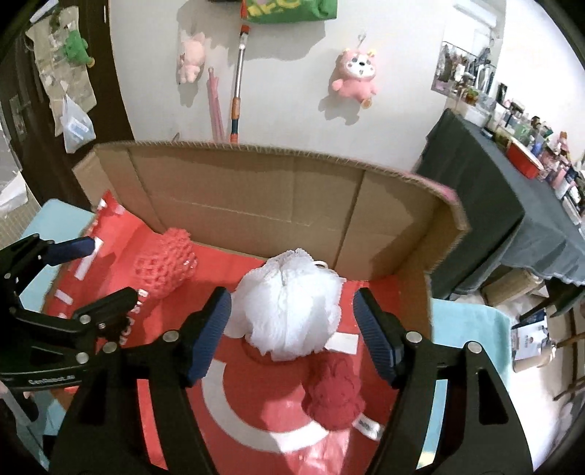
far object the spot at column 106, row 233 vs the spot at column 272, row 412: The spot at column 106, row 233.
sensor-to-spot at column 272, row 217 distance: 0.193 metres.
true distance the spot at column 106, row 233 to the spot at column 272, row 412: 0.271 metres.
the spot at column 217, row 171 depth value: 0.166 metres.
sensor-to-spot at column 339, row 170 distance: 0.142 metres.
